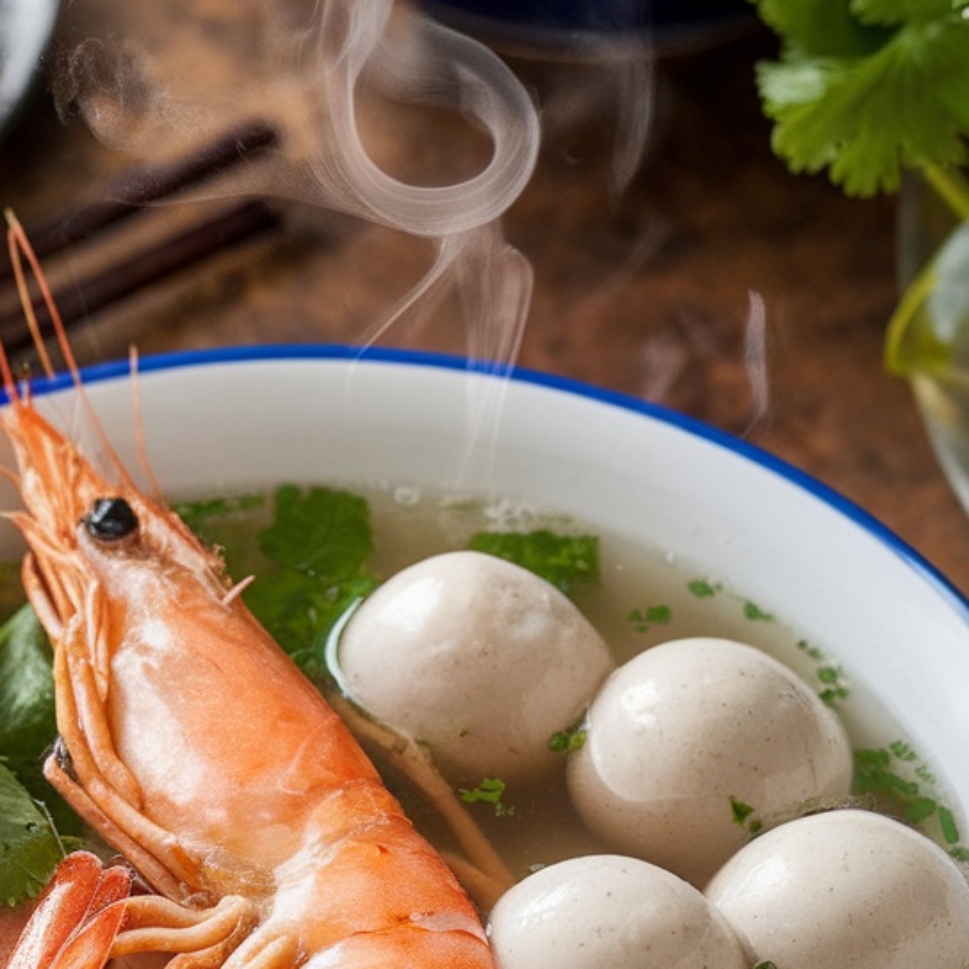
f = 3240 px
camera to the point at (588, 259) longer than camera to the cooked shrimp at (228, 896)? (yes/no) Yes
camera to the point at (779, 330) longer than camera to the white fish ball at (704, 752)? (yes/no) Yes
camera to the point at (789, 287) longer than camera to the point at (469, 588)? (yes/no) Yes
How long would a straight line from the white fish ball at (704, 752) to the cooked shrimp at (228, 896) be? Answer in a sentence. My estimate is 2.6 inches.
